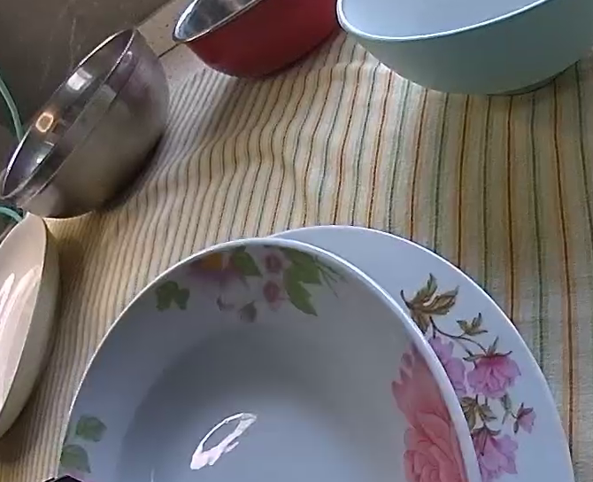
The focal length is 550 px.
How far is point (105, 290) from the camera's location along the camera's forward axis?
1.076 ft

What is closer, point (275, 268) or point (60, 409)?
point (275, 268)

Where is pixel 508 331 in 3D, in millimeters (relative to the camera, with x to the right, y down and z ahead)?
(55, 23, 133)

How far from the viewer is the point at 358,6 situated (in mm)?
210

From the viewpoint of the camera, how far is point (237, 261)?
0.17 meters

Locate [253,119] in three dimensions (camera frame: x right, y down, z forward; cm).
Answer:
(-2.7, -7.0, 31.0)

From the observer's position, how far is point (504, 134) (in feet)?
0.65

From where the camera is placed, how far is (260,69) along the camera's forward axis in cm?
31.6

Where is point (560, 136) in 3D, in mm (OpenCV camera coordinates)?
(92, -42, 181)

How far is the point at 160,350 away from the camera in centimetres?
19.7

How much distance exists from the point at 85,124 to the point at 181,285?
0.18 metres

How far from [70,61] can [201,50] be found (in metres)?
0.41

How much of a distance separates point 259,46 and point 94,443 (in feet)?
0.70

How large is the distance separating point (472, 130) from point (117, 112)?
21.6 cm

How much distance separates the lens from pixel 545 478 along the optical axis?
0.358 ft

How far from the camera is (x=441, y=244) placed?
19.1 cm

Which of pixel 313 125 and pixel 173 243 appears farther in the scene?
pixel 173 243

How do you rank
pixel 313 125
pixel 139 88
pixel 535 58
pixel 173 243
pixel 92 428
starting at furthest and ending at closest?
1. pixel 139 88
2. pixel 173 243
3. pixel 313 125
4. pixel 92 428
5. pixel 535 58

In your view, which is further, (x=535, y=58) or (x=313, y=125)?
(x=313, y=125)

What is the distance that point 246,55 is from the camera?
0.986ft

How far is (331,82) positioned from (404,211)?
0.11 meters

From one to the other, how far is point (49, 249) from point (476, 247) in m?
0.29

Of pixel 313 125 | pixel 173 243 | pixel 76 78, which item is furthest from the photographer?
pixel 76 78
